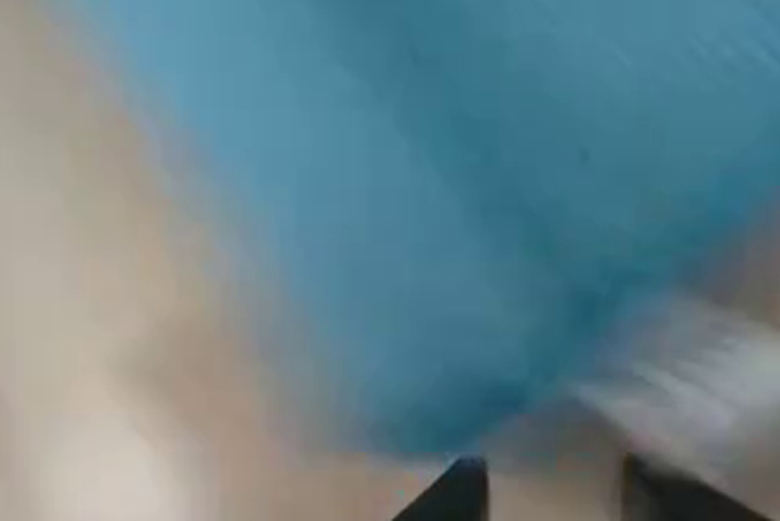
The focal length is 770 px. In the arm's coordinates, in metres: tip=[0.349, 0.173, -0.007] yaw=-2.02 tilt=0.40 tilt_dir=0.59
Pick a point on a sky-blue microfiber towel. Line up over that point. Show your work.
Sky-blue microfiber towel: pixel (493, 108)
Spot straight below the gripper: (562, 477)
Offset right in the image: about -0.010 m
Offset up in the image: about 0.052 m
Image right, in the arm's axes = (cos(yaw), sin(yaw)) = (cos(-2.02), sin(-2.02)) = (-0.434, -0.901)
Image up, in the arm's axes = (-sin(yaw), cos(yaw)) = (0.901, -0.434)
Move = offset right * image right + offset up * image up = -0.010 * (-0.434, -0.901) + 0.052 * (0.901, -0.434) = (0.051, -0.014) m
Target = tip + move = (0.349, 0.173) + (0.051, -0.014) = (0.400, 0.159) m
Length of the move = sqrt(0.051^2 + (-0.014)^2) = 0.053 m
Lined up before moving (within 0.02 m)? 0.053 >= 0.02, so no
